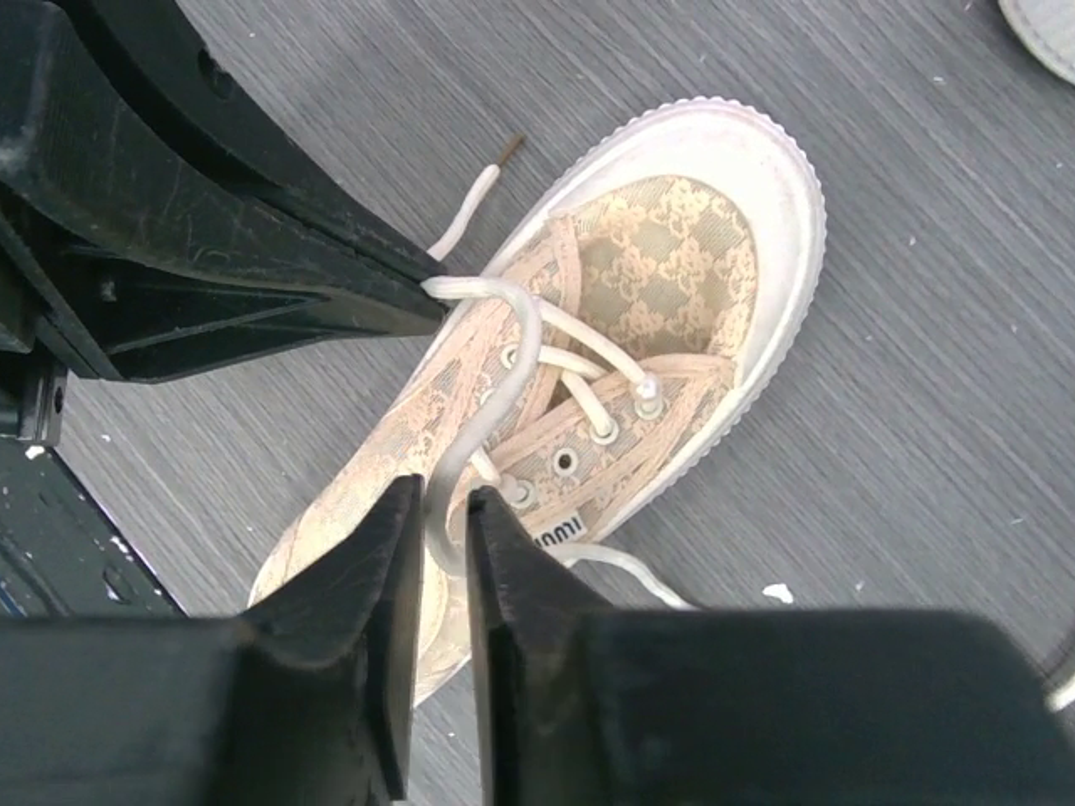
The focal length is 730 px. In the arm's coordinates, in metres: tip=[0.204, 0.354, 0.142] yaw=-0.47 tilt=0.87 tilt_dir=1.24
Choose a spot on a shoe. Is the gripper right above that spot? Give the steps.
Shoe: pixel (610, 345)
Where the gripper would land: (502, 455)
Offset right in the picture ≈ 0.037 m
Offset up in the picture ≈ 0.037 m
Picture right, in the arm's axes = (cos(yaw), sin(yaw)) = (cos(-0.47), sin(-0.47)) = (0.892, -0.453)
Picture up, in the arm's axes = (-sin(yaw), cos(yaw)) = (0.453, 0.892)
Move = offset right × picture right + offset up × picture up = 0.037 × (0.892, -0.453) + 0.037 × (0.453, 0.892) = (0.050, 0.016) m
Target = tip + move = (0.204, 0.354) + (0.050, 0.016) = (0.254, 0.370) m
Distance to move = √(0.050² + 0.016²) = 0.052 m
Lined up (within 0.02 m)? 0.052 ≥ 0.02, so no
